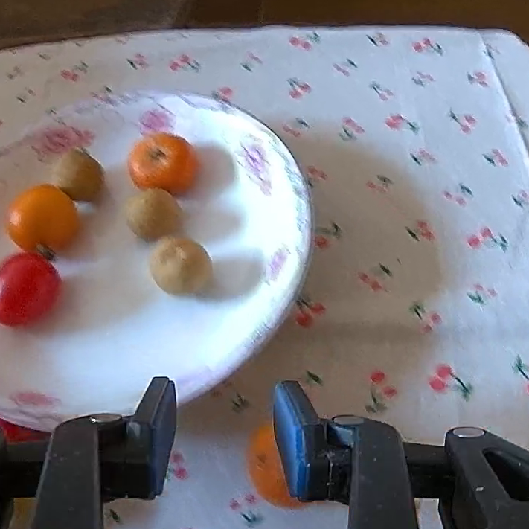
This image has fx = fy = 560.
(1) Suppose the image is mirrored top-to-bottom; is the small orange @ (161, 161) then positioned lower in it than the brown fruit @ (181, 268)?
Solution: yes
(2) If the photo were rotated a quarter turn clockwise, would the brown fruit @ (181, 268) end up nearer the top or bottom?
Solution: top
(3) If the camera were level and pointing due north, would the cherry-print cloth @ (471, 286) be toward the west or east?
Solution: east
